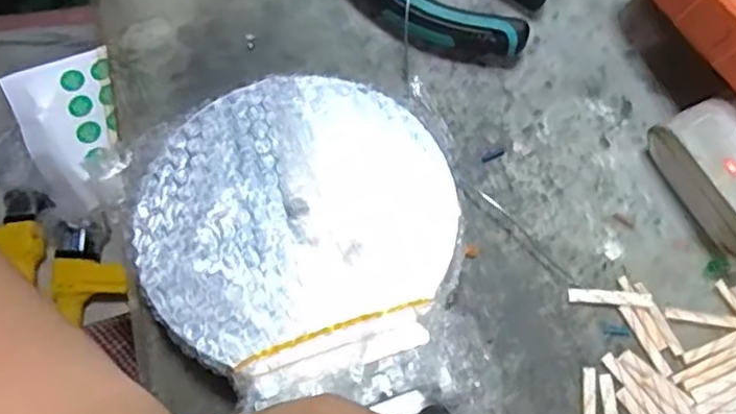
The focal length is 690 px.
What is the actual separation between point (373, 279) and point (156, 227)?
0.082 metres

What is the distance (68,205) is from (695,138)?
0.967 m

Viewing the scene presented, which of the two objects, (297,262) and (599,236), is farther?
(599,236)

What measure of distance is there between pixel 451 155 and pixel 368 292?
0.068 metres

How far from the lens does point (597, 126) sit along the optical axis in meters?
0.291

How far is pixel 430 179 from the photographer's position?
0.261 meters

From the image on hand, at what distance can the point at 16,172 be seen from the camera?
1066 mm

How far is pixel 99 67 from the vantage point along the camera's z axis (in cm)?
30.2

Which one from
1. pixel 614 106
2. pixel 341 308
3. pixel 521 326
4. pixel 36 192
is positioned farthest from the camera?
pixel 36 192

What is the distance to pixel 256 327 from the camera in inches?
9.36

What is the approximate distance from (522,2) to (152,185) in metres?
0.177

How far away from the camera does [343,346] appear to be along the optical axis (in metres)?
0.233

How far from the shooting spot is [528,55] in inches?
11.86

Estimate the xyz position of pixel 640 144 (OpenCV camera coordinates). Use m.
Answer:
(0.117, -0.027, 0.288)

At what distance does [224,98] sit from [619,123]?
16.7cm

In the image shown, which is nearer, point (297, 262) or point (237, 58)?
point (297, 262)

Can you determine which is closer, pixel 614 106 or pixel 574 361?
pixel 574 361

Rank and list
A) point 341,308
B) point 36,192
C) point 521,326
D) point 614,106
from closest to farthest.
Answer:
1. point 341,308
2. point 521,326
3. point 614,106
4. point 36,192

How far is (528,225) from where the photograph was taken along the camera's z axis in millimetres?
276

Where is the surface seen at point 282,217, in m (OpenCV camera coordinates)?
(-0.031, 0.004, 0.251)

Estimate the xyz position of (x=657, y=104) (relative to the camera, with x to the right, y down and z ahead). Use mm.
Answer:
(128, -45, 294)

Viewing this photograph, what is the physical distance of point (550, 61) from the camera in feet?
0.986

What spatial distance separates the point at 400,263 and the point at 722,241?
0.130 meters
